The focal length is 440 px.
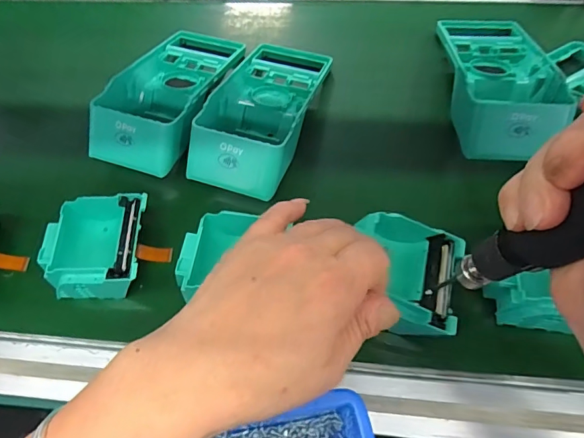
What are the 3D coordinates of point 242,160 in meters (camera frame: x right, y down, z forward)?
(-0.040, -0.047, 0.347)

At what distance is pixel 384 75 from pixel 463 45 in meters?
0.079

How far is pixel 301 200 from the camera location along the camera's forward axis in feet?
0.952

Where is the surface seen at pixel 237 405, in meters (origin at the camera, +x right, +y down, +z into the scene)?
(-0.024, 0.082, 0.192)

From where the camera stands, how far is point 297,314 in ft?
0.666

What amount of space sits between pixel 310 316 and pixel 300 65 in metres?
0.309

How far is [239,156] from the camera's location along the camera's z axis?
1.135ft

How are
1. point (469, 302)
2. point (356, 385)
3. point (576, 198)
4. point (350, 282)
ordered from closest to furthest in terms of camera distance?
point (576, 198)
point (350, 282)
point (356, 385)
point (469, 302)

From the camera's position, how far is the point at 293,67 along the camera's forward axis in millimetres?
436

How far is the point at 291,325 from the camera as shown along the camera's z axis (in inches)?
7.92

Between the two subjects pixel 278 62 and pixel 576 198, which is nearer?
pixel 576 198

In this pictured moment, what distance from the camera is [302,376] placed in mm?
200

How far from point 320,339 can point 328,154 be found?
9.81 inches

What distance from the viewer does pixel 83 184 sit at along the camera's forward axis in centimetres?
43.6

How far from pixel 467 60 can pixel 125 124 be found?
0.329m

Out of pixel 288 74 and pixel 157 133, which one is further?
pixel 288 74

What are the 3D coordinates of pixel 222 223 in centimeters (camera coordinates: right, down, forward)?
(-5.3, 0.4, 33.2)

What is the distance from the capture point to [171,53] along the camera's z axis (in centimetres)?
44.6

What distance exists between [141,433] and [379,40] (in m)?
0.444

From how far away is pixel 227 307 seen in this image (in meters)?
0.209

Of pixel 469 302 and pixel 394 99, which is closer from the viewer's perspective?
pixel 469 302

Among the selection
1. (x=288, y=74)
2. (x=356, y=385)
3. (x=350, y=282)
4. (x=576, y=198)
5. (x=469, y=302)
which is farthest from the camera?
(x=288, y=74)

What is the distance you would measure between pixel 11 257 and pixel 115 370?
0.697ft
